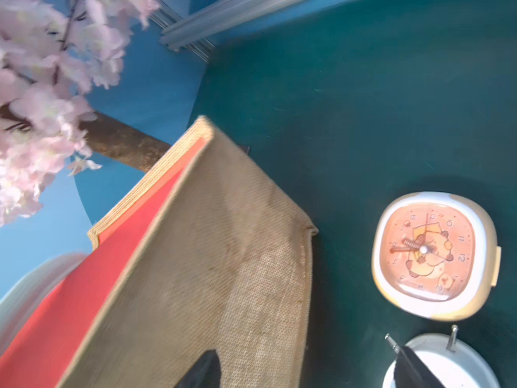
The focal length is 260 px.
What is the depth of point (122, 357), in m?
0.149
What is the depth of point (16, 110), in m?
0.264
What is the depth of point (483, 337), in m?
0.218
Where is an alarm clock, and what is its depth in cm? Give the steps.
Pixel: (437, 250)
Edge pixels: (427, 317), (445, 193)
Size in the image = √((445 − 427)² + (317 − 193)²) = 125 px
Real size ≈ 9.8 cm
Depth = focal length × real size / size in the image = 260 × 9.8 / 125 = 20.4 cm
